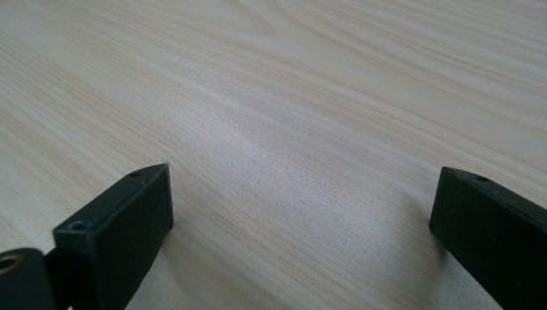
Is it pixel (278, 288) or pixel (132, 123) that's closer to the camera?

pixel (278, 288)

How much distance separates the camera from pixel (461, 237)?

roughly 71 mm

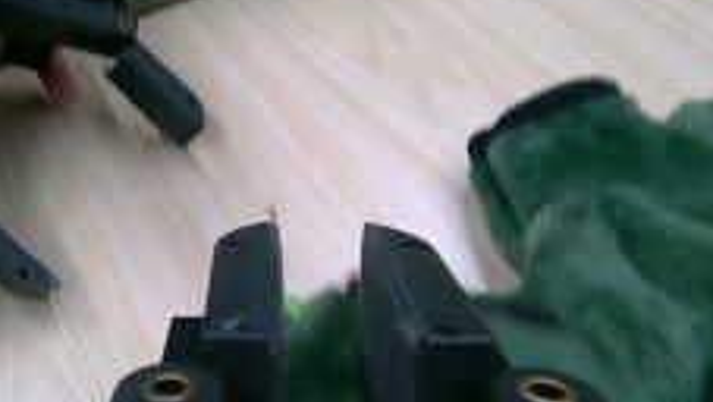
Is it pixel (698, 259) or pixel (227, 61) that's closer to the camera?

pixel (698, 259)

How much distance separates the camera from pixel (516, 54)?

roughly 297 mm

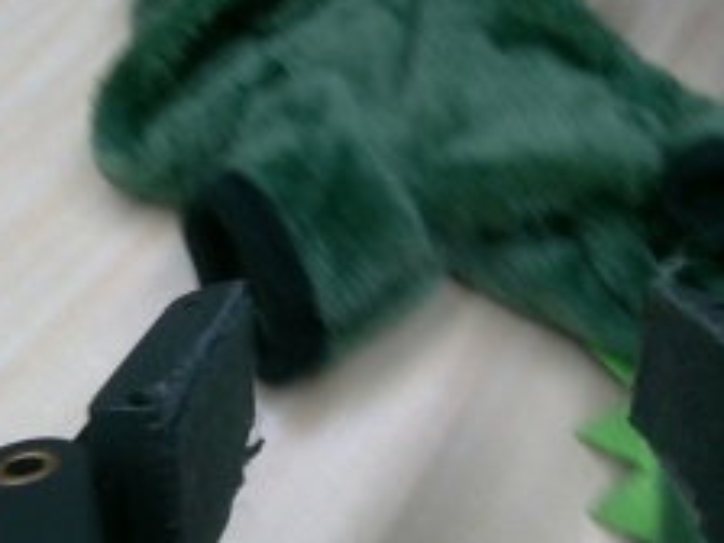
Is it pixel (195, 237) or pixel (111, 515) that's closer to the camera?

pixel (111, 515)

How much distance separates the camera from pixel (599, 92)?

roughly 166 mm

